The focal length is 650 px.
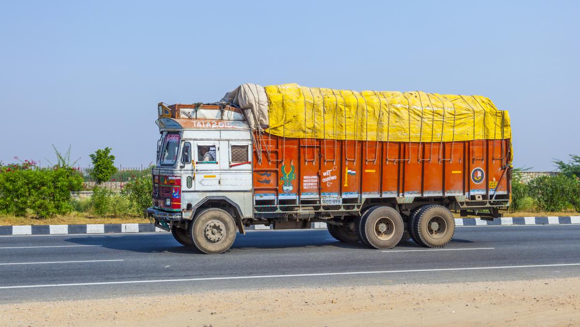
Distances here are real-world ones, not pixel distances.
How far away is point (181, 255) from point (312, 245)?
309 cm

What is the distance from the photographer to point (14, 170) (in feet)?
63.7

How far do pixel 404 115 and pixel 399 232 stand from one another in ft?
7.99

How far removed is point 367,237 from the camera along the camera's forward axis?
13125mm

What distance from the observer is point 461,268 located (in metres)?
10.8

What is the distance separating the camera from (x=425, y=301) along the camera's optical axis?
780cm

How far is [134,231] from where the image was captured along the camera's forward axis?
17.1 metres

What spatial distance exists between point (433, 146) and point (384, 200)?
1551 millimetres

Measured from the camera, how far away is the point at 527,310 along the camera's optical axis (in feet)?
24.1

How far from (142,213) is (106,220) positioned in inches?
43.0

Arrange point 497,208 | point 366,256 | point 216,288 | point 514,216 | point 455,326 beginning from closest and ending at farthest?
point 455,326, point 216,288, point 366,256, point 497,208, point 514,216

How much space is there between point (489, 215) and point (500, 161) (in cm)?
124

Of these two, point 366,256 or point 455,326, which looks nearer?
point 455,326

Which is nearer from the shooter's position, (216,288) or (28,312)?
(28,312)

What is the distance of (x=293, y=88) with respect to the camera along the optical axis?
1305 centimetres

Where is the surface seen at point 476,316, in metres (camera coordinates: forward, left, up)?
(7.09, -2.04, -1.66)

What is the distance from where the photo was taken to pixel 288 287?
9031mm

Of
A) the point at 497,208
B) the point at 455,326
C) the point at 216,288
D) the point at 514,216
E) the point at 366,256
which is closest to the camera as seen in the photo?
the point at 455,326

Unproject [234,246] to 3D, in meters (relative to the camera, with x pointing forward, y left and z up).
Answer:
(13.77, 1.18, -1.76)

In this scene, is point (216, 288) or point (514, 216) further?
point (514, 216)

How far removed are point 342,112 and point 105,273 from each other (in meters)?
5.63

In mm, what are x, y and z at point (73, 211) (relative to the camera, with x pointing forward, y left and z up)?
(20062, 6711, -1496)

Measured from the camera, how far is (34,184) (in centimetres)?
1869
